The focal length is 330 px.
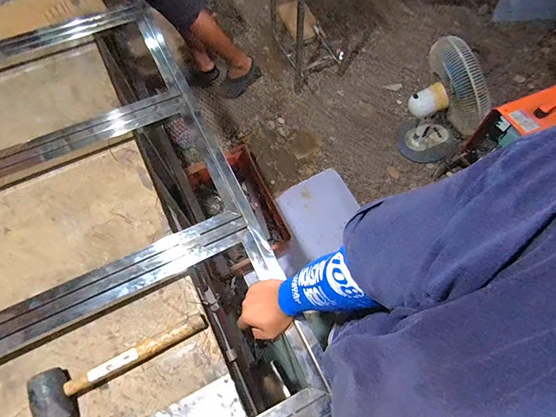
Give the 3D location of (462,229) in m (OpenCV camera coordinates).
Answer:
(0.124, 0.014, 0.222)

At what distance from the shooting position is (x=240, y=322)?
642 millimetres

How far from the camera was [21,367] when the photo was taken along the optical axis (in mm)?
671

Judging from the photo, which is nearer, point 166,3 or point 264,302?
point 264,302

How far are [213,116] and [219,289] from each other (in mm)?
959

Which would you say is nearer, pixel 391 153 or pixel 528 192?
pixel 528 192

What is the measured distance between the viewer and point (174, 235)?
2.407ft

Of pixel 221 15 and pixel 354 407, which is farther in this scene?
pixel 221 15

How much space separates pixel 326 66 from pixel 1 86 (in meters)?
1.52

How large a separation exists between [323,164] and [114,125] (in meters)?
1.10

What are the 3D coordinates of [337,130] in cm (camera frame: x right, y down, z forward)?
(33.1, -43.5, 183.2)

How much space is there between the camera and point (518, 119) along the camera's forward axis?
1.17 meters

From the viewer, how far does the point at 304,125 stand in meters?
1.84

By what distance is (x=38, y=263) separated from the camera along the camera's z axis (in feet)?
2.49

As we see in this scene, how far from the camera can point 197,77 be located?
1896mm

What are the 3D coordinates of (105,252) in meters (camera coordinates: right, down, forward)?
(-0.400, 0.102, 0.763)

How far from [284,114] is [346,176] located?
0.50 metres

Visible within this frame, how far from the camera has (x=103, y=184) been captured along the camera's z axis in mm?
828

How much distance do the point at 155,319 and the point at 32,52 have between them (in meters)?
0.88

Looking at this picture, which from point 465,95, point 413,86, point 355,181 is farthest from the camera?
point 413,86

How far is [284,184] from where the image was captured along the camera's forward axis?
171.9 centimetres

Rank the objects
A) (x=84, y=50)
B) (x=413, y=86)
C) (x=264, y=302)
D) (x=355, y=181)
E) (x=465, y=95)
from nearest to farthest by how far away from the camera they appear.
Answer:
(x=264, y=302)
(x=84, y=50)
(x=465, y=95)
(x=355, y=181)
(x=413, y=86)

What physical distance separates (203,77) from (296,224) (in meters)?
1.01
